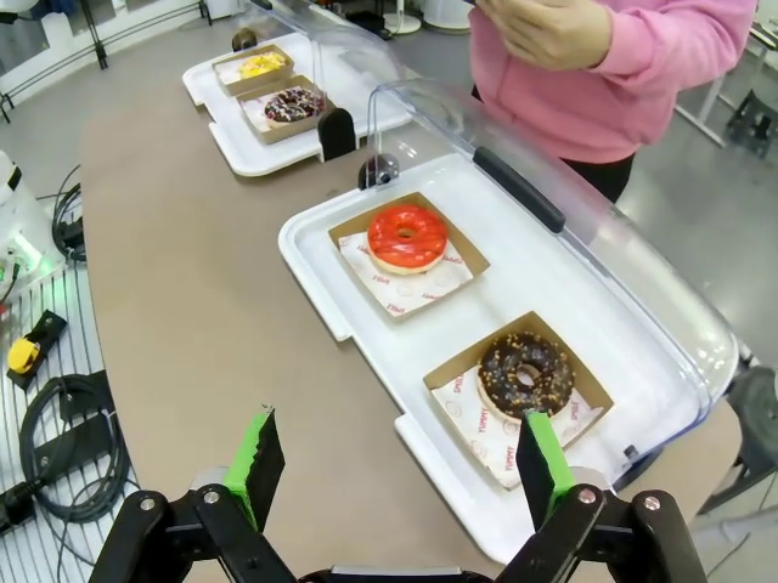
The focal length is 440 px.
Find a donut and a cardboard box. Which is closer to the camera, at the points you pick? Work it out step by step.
Donut: pixel (406, 233), depth ≈ 50.2 cm
Cardboard box: pixel (223, 67), depth ≈ 78.2 cm
Compare the depths: 50.2 < 78.2
Answer: donut
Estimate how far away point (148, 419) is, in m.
0.404
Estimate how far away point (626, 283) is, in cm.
26.9
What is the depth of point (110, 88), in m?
2.504
